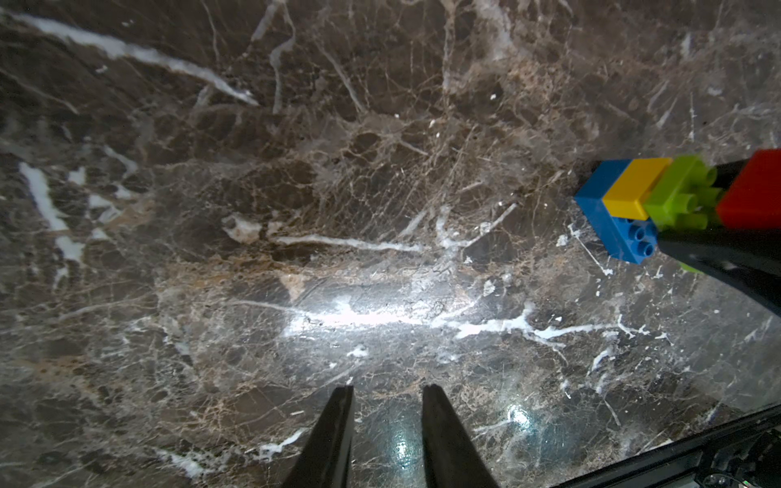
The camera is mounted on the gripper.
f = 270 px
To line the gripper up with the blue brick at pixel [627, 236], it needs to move 6.2in right.
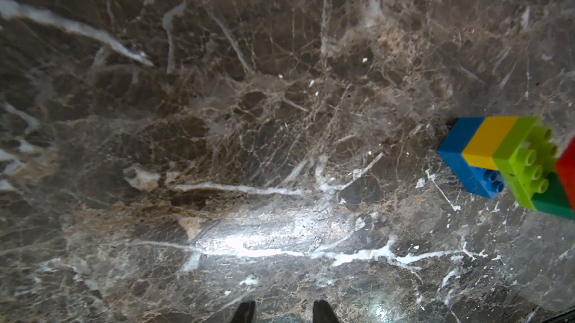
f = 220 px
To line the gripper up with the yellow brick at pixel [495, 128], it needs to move 5.9in right.
